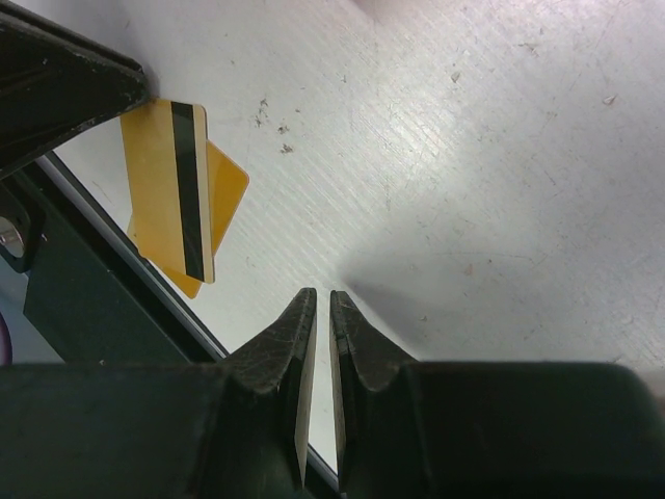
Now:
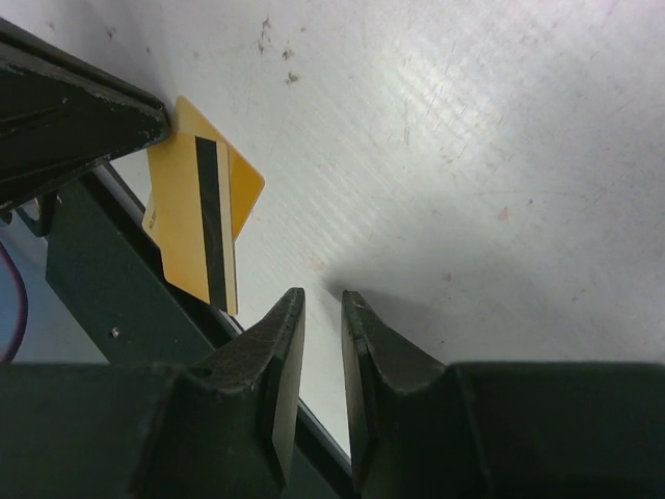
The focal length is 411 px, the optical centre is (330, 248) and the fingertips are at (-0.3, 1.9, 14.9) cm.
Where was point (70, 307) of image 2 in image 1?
[51, 340]
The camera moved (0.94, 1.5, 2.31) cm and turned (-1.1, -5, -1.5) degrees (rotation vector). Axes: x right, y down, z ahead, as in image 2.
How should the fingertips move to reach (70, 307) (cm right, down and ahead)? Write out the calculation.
In image 1: (51, 340)
Lens distortion: small
With the camera's turn undone = (51, 340) rotated by (1.1, 5, 1.5) degrees = (99, 321)
Parallax in x = 99 − 70 = 29 px
Pixels from centre = 99 − 330 = -231 px
Depth = (focal length × move right − pixels from centre × move ahead) ÷ parallax = (411 × 0.94 − (-231) × 2.31) ÷ 29 = (386.34 − (-533.61)) ÷ 29 = 919.95 ÷ 29 = 31.7 cm
Right of the camera ≈ -20.4 cm
Down from the camera ≈ 4.6 cm
From the fingertips = (right, down, depth) − fingertips = (-20.4, 4.6, 31.7) − (-0.3, 1.9, 14.9) = (-20.1, 2.7, 16.8) cm
Between the fingers? no
